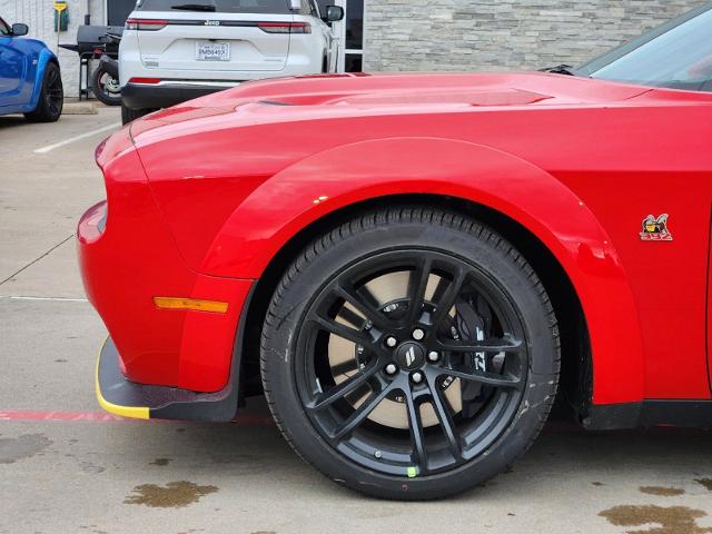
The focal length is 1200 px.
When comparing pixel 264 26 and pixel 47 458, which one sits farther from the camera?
pixel 264 26

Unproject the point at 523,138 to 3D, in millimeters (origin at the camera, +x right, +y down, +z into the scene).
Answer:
(440, -338, 3148)

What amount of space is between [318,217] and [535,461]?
1.11 m

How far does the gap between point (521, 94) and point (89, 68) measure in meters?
15.9

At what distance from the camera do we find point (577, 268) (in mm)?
3092

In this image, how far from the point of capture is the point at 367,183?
3098mm

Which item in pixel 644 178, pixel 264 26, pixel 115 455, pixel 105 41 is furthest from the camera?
pixel 105 41

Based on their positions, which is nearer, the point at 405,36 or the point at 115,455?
the point at 115,455

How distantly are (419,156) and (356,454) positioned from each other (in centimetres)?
82

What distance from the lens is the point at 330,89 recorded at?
3.79 m

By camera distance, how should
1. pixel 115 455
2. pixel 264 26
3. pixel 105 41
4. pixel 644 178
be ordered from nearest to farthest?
pixel 644 178 < pixel 115 455 < pixel 264 26 < pixel 105 41

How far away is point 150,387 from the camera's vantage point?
334cm

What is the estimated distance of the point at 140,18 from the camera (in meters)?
10.6

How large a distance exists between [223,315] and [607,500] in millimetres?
1195

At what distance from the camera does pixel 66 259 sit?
6.82 meters

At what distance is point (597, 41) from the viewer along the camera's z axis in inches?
697

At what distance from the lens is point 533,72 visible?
13.7 ft

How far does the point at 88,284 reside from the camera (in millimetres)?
3324

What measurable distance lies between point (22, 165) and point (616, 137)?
826 centimetres

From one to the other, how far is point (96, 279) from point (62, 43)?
1690 centimetres

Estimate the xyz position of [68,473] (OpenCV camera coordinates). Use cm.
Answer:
(-85, 61, 352)

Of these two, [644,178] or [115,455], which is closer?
[644,178]

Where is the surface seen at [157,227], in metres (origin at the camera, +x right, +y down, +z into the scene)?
(-0.53, -0.11, 3.19)
